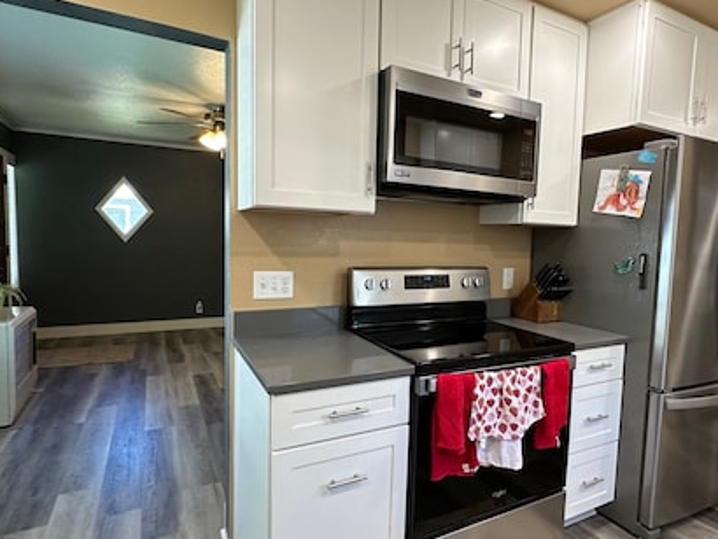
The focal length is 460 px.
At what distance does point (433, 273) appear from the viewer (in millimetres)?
2149

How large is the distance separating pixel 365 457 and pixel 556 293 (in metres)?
1.38

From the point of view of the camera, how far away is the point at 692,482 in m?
2.00

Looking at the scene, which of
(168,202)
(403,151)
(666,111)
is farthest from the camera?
(168,202)

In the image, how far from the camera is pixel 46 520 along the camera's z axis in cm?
233

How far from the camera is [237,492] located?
76.2 inches

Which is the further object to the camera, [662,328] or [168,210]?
[168,210]

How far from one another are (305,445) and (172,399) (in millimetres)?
2893

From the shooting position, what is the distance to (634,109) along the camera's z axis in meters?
1.97

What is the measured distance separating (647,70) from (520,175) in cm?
78

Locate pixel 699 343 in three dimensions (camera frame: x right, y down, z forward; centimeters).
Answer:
(157, 34, 193)

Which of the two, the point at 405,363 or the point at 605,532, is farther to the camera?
the point at 605,532

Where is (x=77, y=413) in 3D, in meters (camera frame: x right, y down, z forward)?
(-2.04, 1.07, 3.65)

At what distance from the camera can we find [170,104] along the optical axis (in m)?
4.41

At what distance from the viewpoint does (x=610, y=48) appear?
208 cm

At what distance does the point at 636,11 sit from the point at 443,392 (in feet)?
6.26

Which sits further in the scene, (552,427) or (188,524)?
(188,524)

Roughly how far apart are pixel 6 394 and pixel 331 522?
9.90ft

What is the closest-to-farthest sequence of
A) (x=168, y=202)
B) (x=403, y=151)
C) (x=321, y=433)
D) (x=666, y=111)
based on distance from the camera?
(x=321, y=433)
(x=403, y=151)
(x=666, y=111)
(x=168, y=202)

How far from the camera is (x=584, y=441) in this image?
1.99 metres

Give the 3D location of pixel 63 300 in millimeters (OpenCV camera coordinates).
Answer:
(-3482, 373, 5958)

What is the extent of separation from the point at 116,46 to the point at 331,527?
10.2 ft

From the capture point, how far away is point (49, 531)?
7.37ft
